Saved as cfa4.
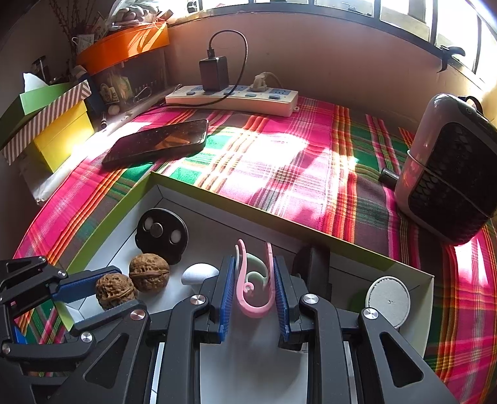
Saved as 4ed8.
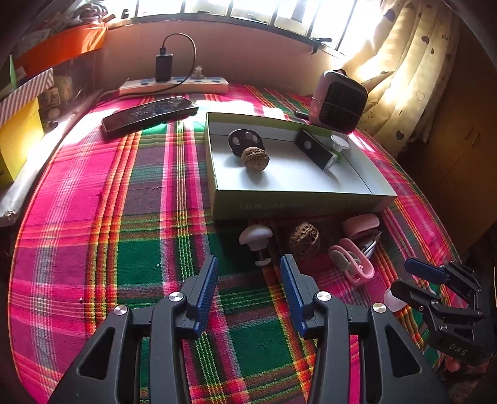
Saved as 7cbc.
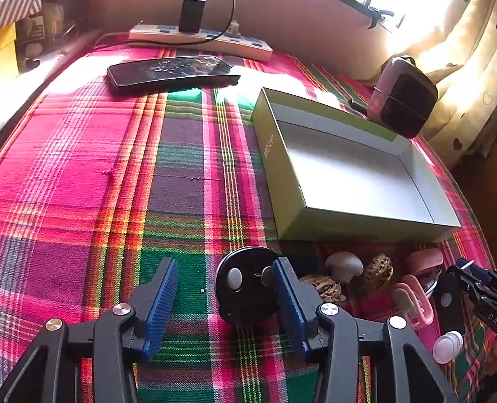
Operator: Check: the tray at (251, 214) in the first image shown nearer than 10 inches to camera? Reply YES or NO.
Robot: YES
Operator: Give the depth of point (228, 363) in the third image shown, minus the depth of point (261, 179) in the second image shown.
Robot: -4.2 inches
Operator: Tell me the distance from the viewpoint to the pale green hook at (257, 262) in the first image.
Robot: 4.8 inches
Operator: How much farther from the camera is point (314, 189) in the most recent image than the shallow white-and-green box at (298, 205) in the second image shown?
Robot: 1.2 inches
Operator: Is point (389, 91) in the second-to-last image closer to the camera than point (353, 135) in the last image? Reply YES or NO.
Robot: NO
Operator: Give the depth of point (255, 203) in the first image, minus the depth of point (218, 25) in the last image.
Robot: -10.4 inches
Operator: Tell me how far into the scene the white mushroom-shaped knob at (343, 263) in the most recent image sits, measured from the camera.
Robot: 5.3 inches
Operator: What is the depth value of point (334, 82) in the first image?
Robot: 13.7 inches
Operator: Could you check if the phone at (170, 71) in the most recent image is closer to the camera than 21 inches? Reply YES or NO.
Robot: YES
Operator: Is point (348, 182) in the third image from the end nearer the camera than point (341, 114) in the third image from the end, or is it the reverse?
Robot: Point (348, 182) in the third image from the end
